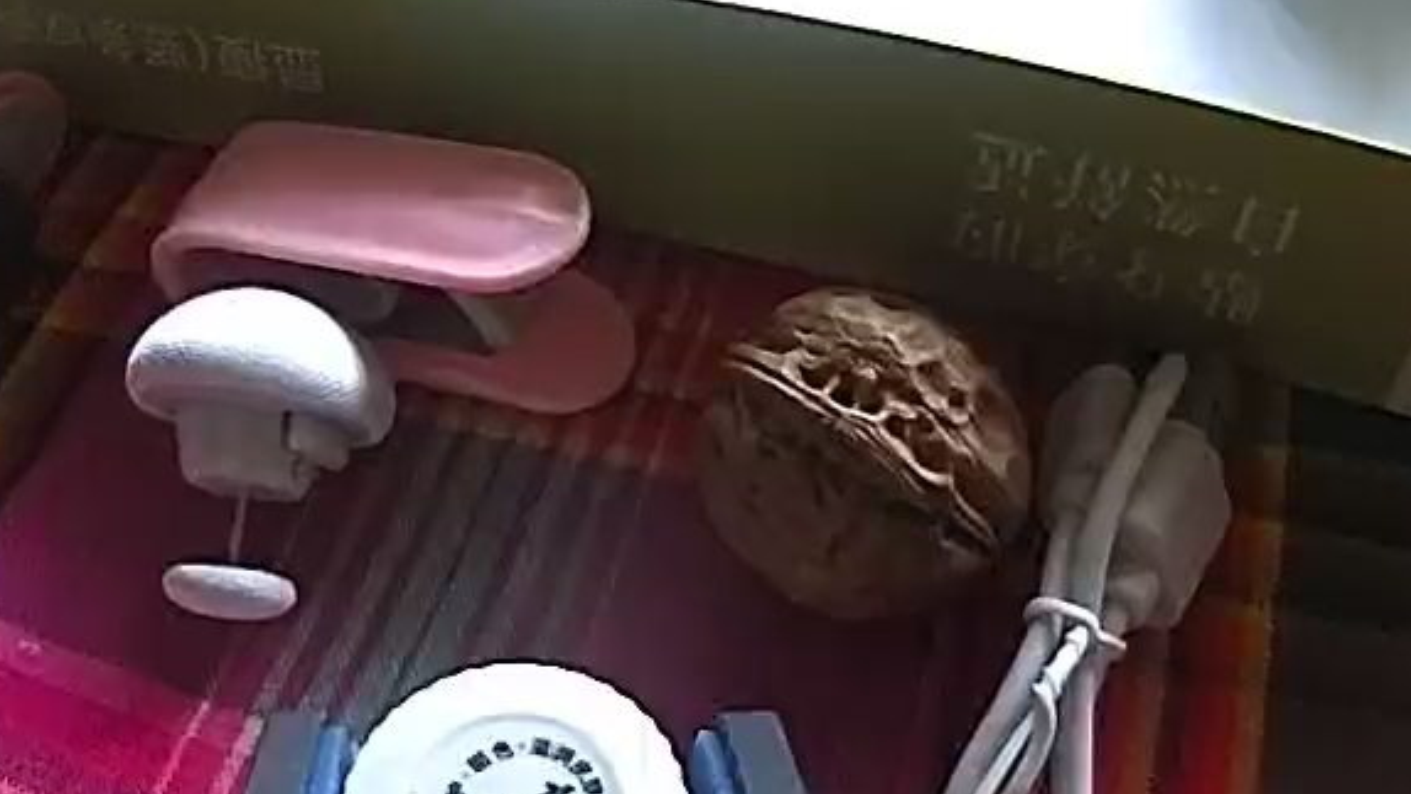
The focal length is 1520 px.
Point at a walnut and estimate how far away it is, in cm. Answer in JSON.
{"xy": [864, 465], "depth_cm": 12.5}
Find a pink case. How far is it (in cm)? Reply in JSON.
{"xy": [291, 200], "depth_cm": 15.2}
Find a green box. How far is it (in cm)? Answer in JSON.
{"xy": [1041, 99], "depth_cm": 13.3}
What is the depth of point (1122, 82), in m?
0.128
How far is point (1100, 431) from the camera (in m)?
0.136
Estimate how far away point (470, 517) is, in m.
0.152
